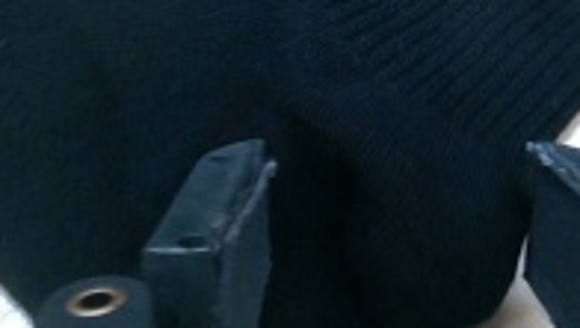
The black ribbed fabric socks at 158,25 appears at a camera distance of 118 millimeters.
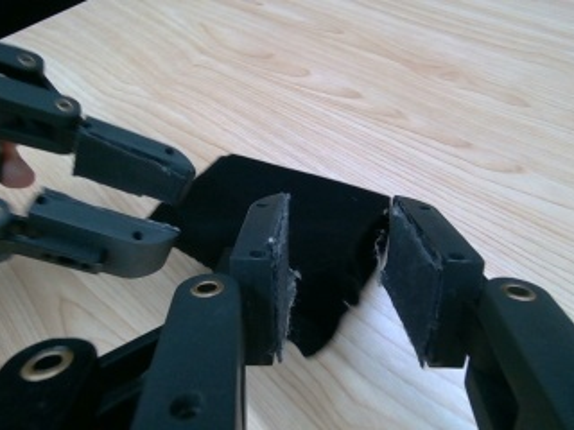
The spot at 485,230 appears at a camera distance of 197 millimeters.
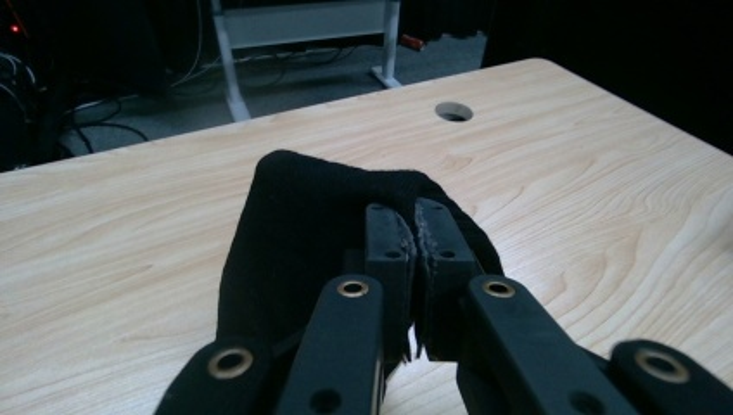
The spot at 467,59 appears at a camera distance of 2106 millimeters.
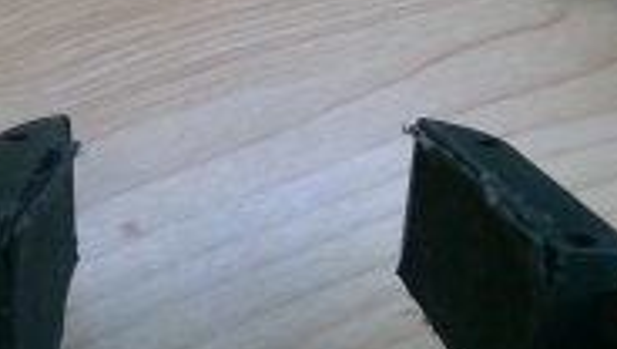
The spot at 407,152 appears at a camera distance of 151 millimeters.
